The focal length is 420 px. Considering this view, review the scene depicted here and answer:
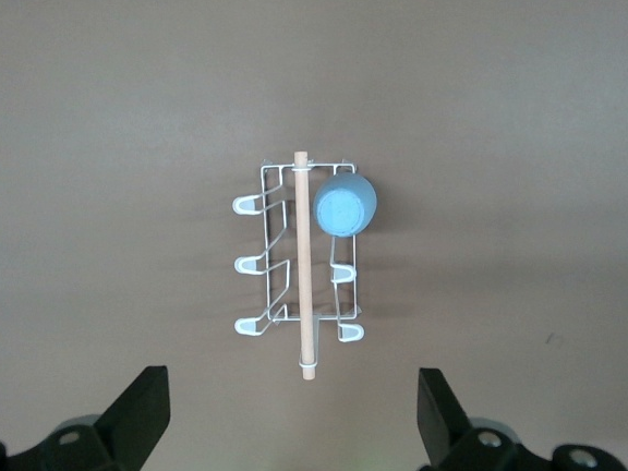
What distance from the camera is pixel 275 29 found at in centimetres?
57.7

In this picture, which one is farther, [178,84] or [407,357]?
[407,357]

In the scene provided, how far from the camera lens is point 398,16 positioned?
56.8cm

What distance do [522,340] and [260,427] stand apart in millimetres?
435

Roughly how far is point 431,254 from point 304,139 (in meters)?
0.250

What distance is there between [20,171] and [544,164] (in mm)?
762

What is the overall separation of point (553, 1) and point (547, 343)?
48.9 cm

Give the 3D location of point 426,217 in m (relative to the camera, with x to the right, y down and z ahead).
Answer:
(0.164, -0.026, 0.613)

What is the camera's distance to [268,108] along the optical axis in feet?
1.951

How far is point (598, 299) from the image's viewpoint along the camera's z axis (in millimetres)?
624

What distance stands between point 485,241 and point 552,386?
0.850 feet

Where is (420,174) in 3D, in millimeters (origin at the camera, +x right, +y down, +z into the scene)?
(152, -87, 603)

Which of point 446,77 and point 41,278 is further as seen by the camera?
point 41,278

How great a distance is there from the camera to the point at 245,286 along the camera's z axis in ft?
2.101

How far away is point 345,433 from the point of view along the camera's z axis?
677mm

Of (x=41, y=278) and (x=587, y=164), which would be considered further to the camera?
(x=41, y=278)

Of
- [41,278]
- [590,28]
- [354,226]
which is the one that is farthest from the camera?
[41,278]

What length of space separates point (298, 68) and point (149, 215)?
303 millimetres

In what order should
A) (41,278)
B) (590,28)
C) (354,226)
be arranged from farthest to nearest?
(41,278)
(590,28)
(354,226)

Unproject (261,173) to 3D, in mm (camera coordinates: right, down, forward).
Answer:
(-76, -89, 610)

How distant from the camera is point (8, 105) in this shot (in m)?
0.607

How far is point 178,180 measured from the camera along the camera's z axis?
2.022ft

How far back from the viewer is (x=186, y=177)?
0.615 metres
